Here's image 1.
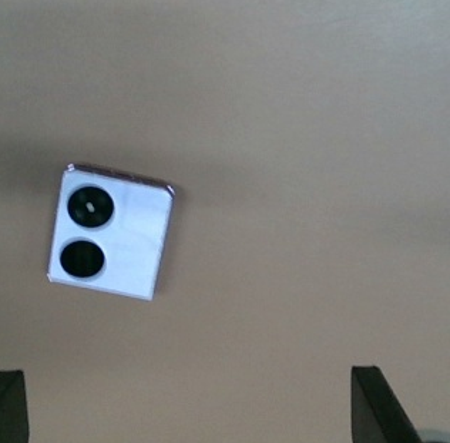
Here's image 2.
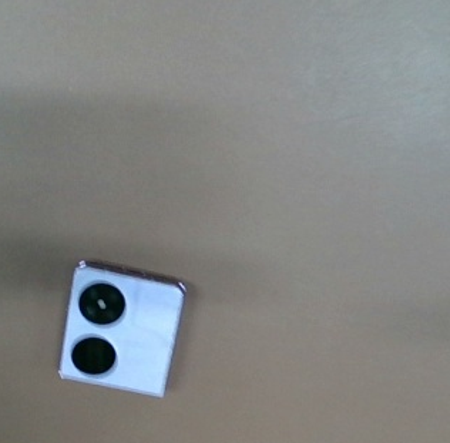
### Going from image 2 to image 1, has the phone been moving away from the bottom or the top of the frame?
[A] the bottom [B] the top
[A] the bottom

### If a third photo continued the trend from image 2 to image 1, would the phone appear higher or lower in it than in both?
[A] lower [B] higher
[B] higher

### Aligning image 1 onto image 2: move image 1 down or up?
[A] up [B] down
[B] down

